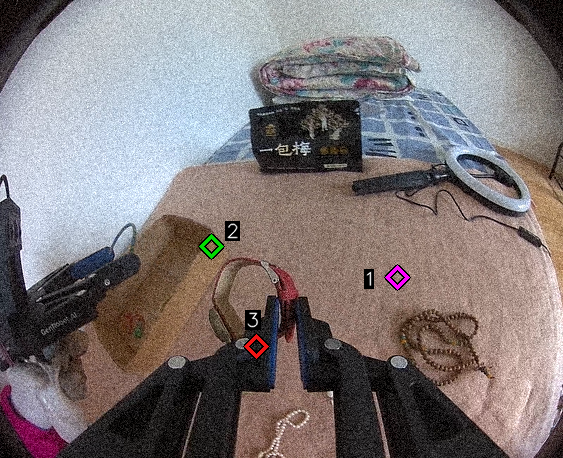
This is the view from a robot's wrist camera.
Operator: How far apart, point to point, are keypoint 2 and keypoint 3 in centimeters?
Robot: Straight-line distance, keypoint 2 to keypoint 3: 25.3 cm.
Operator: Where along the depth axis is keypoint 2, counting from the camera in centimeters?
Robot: Looking through the camera, keypoint 2 is about 30.6 cm away.
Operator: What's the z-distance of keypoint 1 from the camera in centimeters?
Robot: The picture puts keypoint 1 at a depth of 26.0 cm.
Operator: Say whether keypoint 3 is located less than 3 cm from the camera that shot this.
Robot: No.
